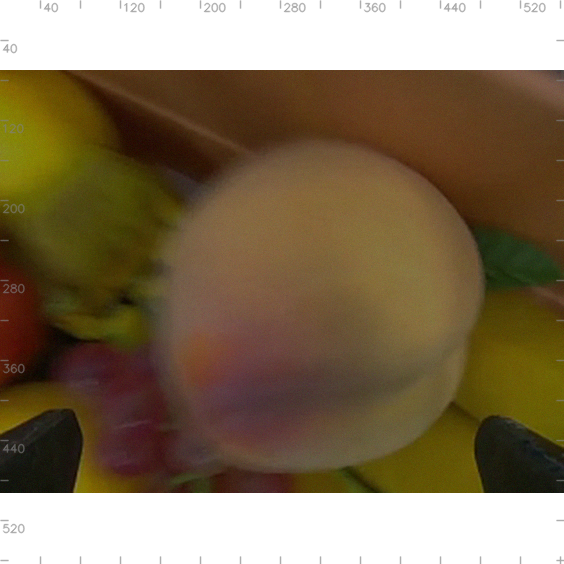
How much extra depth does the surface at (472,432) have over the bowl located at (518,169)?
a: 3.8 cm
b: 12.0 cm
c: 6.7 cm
a: 3.8 cm
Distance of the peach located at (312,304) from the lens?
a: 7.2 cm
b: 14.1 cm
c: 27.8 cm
b: 14.1 cm
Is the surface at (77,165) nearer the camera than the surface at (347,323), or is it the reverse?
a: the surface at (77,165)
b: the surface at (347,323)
b: the surface at (347,323)
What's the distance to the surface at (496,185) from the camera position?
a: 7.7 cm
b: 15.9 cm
b: 15.9 cm
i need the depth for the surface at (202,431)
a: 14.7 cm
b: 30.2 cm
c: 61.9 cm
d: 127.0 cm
a: 14.7 cm
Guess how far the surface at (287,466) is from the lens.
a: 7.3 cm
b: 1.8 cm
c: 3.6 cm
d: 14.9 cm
d: 14.9 cm
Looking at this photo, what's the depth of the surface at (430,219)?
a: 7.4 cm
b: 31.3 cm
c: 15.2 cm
c: 15.2 cm
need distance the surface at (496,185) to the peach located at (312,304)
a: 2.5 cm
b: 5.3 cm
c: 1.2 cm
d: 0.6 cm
b: 5.3 cm
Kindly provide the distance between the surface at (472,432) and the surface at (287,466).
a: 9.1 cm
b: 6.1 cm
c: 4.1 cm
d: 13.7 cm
b: 6.1 cm
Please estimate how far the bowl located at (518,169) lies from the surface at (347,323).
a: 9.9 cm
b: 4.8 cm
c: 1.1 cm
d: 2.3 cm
b: 4.8 cm
